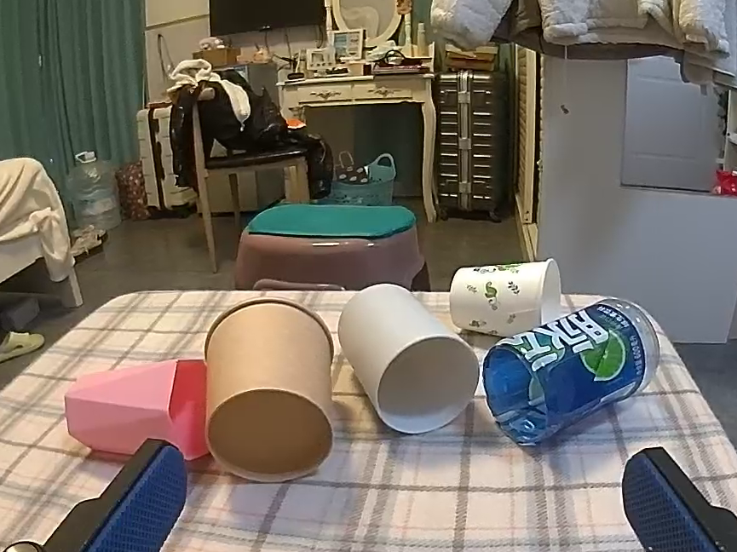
Question: If I tell you to grab whichever is farther right in the image, which do you take, the brown paper cup at (267, 351) or the white cup at (418, 374)? Format: JSON
Answer: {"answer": "the white cup"}

Question: In a horizontally flipped copy of this photo, which side would the white cup at (418, 374) be on compared with the brown paper cup at (267, 351), left or right? Format: JSON
Answer: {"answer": "left"}

